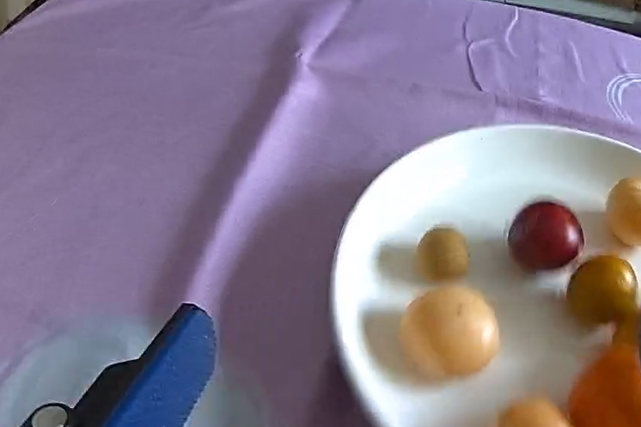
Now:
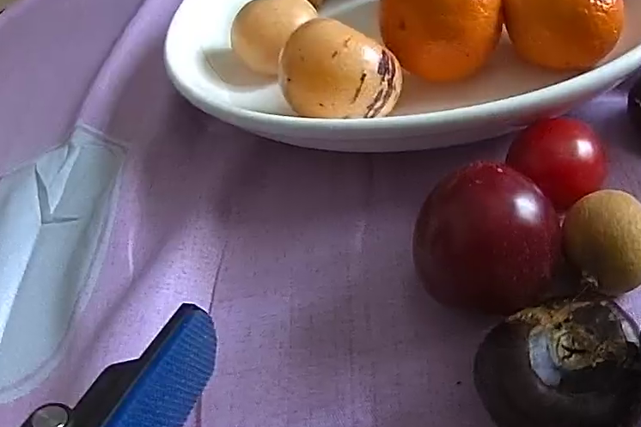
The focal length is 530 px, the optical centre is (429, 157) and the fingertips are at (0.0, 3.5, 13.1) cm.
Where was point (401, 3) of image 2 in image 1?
[609, 402]
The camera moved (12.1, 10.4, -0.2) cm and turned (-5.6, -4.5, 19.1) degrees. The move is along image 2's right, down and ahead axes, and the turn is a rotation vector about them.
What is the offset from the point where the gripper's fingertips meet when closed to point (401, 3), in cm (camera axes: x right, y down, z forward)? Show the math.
In image 1: (609, 402)
Lens distortion: too large to triangulate
Depth by eye ≈ 18.6 cm
Right of the camera ≈ -1.0 cm
Down from the camera ≈ -5.6 cm
Offset = (right, down, depth) - fingertips = (-1.0, -5.6, 18.6) - (0.0, 3.5, 13.1) = (-1.0, -9.1, 5.5) cm
Would the fingertips close on that exact spot? no
